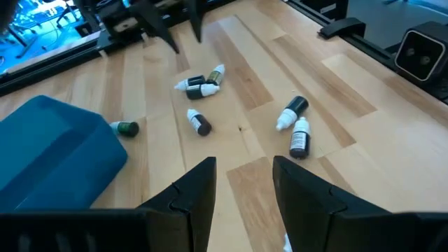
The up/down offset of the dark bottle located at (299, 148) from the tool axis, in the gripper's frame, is 0.037m down.
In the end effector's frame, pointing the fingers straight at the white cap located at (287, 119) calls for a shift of 0.057m right and 0.020m down.
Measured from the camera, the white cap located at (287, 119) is 0.248m away.
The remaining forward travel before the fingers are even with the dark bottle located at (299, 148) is 0.101m.
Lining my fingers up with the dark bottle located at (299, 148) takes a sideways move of 0.060m right.
